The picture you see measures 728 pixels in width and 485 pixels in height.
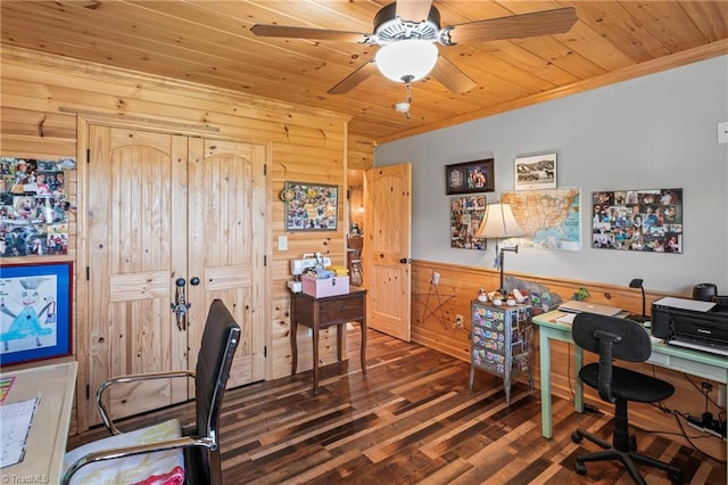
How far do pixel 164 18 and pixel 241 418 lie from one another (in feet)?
8.32

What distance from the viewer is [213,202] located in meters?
3.02

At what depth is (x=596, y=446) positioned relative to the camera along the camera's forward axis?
2354 millimetres

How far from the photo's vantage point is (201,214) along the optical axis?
2.97m

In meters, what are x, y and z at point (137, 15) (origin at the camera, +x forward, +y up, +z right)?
(1.93, 1.16, -1.16)

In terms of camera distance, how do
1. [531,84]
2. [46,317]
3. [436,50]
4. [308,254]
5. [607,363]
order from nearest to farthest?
1. [436,50]
2. [607,363]
3. [46,317]
4. [531,84]
5. [308,254]

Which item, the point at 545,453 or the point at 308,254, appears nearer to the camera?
the point at 545,453

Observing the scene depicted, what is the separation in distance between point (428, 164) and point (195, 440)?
3.53 m

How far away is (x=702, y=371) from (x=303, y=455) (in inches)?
86.5

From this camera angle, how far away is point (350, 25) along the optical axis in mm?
2059

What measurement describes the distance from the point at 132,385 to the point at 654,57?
4215 mm

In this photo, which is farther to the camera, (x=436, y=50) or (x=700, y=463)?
(x=700, y=463)

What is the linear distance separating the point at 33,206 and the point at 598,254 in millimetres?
3854

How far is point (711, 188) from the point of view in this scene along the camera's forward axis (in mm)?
2316

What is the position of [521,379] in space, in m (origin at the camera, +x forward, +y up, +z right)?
(3.31, -1.20, 1.38)

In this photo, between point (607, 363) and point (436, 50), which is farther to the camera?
point (607, 363)

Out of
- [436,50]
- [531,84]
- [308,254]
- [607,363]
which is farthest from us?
[308,254]

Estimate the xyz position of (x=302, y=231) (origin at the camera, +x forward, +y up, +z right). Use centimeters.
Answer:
(350, 10, -57)

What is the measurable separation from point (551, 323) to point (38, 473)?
8.34ft

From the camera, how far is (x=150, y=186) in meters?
2.76

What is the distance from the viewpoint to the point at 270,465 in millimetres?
2191

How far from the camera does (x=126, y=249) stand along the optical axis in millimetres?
2688

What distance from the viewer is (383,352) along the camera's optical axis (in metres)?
4.04
